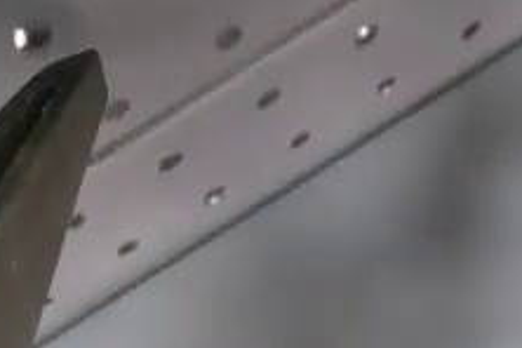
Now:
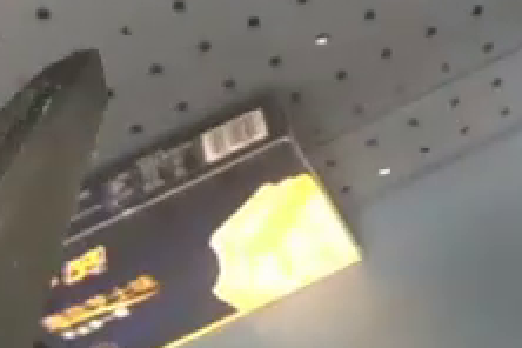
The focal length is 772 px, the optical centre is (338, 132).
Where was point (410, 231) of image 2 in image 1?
out of view
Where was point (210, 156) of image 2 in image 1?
out of view
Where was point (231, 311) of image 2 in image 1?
out of view
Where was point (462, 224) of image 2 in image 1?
out of view
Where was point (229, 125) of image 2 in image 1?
out of view
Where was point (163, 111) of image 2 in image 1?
out of view
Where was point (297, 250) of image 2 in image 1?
out of view
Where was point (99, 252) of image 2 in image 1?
out of view
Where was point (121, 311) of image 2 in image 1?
out of view
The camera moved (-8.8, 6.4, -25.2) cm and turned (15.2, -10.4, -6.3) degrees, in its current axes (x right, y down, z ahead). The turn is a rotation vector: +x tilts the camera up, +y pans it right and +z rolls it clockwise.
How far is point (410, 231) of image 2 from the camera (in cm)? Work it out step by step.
Same point in image 1: out of view, so can't triangulate
Estimated depth ≈ 42.3 cm
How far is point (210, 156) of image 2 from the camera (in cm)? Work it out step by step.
Same point in image 1: out of view, so can't triangulate
Estimated depth ≈ 37.0 cm
